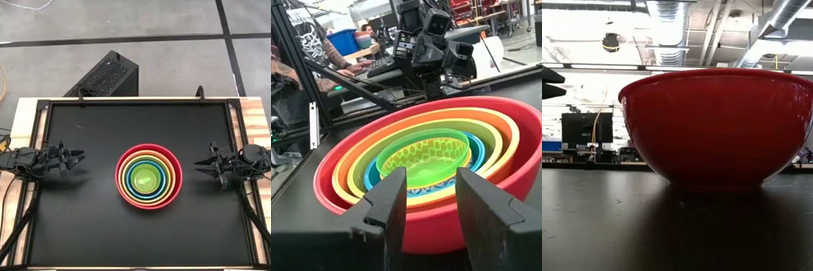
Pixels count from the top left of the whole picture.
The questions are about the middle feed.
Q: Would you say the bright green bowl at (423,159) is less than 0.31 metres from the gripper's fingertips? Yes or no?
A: yes
